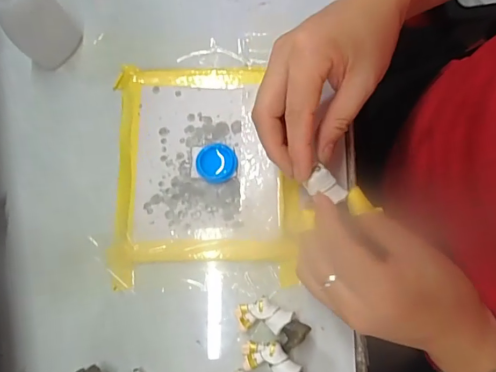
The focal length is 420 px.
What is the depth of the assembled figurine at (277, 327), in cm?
28.0
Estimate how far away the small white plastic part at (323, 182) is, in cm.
26.2
